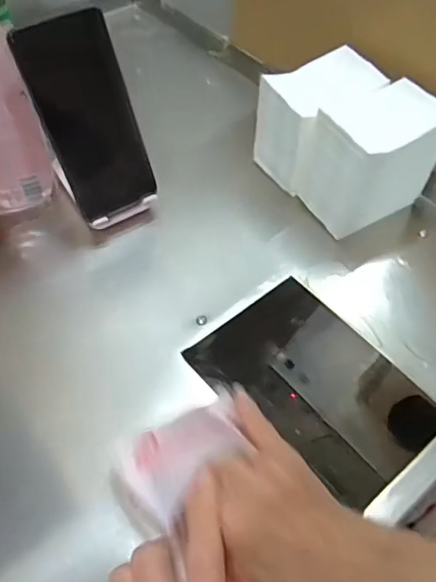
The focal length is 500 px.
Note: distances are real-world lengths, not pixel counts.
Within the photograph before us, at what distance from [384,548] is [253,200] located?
13.41 inches

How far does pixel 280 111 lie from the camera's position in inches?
17.75

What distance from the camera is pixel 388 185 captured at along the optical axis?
1.420 feet

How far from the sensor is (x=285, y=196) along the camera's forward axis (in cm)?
50.2

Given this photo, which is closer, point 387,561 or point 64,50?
point 387,561

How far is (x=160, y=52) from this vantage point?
66.1cm

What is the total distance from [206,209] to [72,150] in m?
0.148

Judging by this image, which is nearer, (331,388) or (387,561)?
(387,561)

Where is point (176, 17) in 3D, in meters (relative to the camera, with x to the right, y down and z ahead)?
(-0.056, -0.369, 0.677)

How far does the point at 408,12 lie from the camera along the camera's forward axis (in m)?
0.419

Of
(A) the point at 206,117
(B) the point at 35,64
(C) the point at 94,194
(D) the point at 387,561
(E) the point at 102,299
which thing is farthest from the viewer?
(A) the point at 206,117

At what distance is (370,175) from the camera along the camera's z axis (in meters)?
0.404

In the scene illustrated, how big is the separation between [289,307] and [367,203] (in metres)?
0.162

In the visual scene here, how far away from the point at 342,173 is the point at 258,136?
4.74 inches

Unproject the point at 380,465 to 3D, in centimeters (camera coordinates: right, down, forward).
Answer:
(16.6, 17.8, 50.1)

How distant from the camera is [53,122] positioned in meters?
0.411

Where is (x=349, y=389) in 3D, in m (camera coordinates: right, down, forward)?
(0.141, 0.105, 0.526)

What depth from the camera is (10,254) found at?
49.6 cm

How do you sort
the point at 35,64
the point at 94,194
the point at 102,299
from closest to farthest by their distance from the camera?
the point at 35,64 → the point at 94,194 → the point at 102,299

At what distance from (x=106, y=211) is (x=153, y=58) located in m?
0.296

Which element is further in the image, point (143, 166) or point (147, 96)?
point (147, 96)

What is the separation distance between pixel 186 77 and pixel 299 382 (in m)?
0.399

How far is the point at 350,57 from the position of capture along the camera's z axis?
1.542ft
